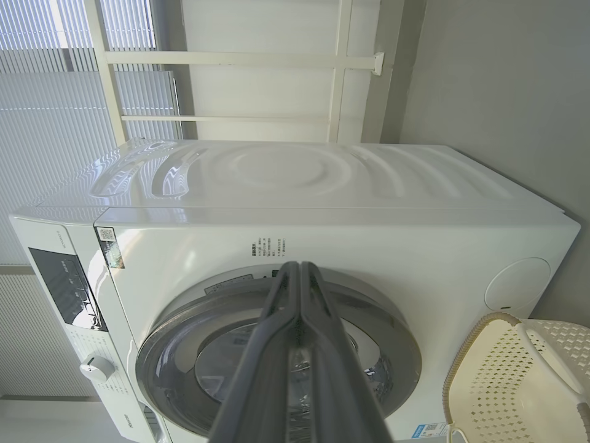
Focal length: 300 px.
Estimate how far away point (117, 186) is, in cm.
46.2
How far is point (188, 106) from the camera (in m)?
1.06
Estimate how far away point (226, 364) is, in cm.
49.5
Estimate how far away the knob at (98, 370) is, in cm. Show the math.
Physical span ≈ 5.1 cm
Endpoints: (85, 358), (107, 378)
Span in the image = √((107 - 85)² + (378 - 358)²) = 30 px
Depth = focal length × physical span / span in the image = 300 × 5.1 / 30 = 51.0 cm
